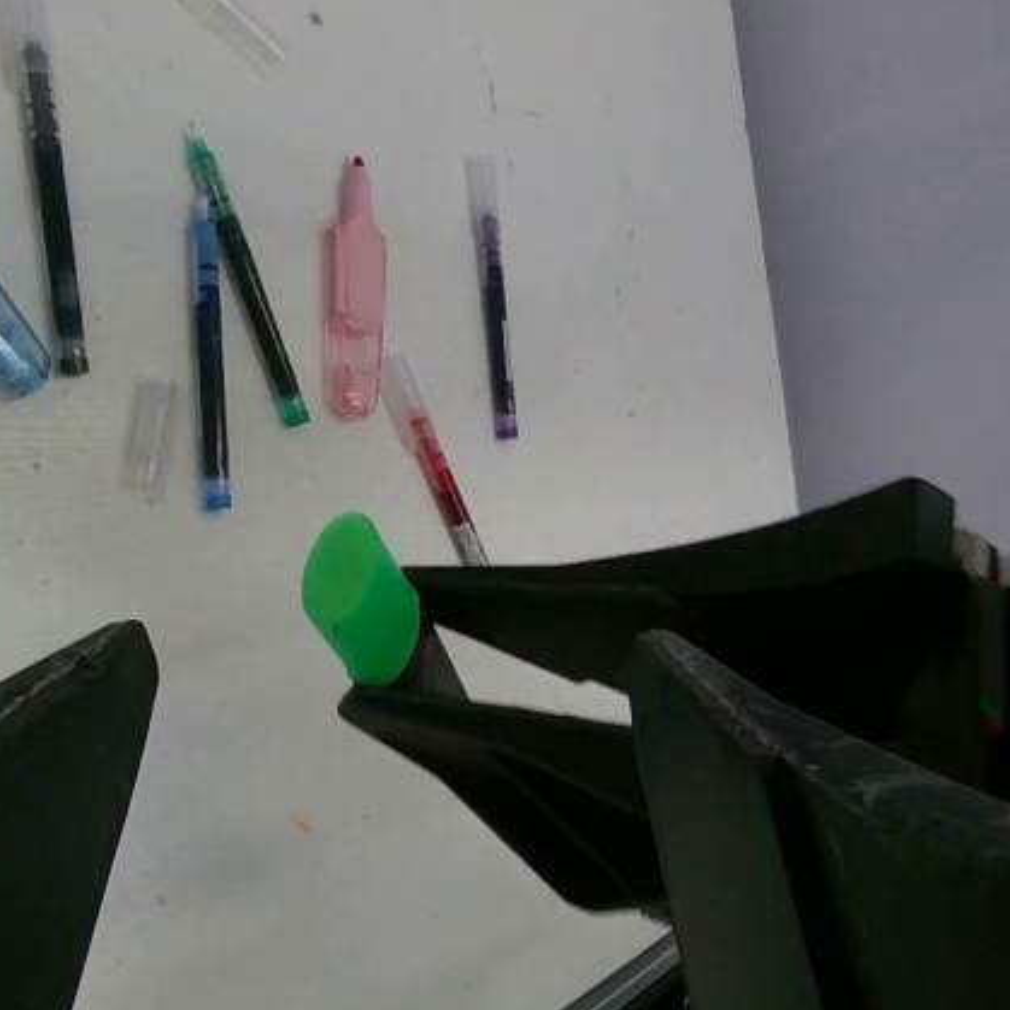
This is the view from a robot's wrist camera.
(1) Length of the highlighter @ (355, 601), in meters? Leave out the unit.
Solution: 0.036
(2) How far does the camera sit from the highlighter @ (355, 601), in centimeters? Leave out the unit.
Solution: 19.1
